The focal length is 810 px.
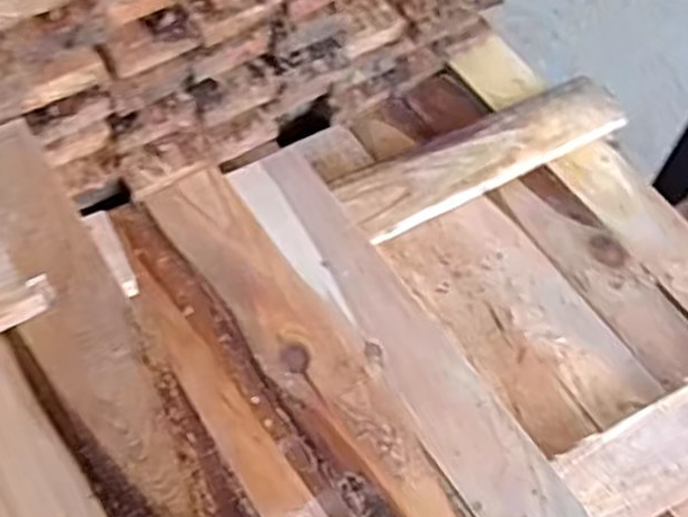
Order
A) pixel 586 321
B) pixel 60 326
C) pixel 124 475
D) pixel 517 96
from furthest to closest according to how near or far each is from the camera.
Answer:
pixel 517 96
pixel 586 321
pixel 60 326
pixel 124 475

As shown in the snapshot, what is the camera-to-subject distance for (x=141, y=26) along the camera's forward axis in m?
0.65

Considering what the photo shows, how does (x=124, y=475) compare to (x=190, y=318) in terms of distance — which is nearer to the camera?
(x=124, y=475)

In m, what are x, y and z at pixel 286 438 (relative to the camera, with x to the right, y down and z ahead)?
(-0.042, 0.133, 0.595)

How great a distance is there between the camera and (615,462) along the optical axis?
617mm

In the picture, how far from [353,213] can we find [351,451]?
0.23 metres

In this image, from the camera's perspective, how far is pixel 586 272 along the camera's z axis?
2.425 ft

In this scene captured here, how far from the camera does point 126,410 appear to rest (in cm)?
48.0

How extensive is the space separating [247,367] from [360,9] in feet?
1.22

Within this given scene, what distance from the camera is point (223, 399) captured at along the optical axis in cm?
60.9

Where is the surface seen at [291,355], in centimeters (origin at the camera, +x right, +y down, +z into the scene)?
(-4.1, 7.6, 63.4)

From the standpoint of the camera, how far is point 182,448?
469 millimetres

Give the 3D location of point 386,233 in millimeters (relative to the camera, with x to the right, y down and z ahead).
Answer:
(39, -22, 737)

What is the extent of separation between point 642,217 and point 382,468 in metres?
0.37

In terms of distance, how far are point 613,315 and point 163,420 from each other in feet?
1.38

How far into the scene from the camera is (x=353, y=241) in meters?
0.69

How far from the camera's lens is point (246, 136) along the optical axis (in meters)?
0.74

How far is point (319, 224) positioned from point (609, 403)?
28.7 centimetres

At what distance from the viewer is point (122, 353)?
1.643 feet

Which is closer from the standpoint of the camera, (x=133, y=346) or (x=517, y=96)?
(x=133, y=346)

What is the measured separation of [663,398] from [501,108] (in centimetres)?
34.4

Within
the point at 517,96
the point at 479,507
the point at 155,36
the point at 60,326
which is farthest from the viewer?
the point at 517,96

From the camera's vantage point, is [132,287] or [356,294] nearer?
[132,287]
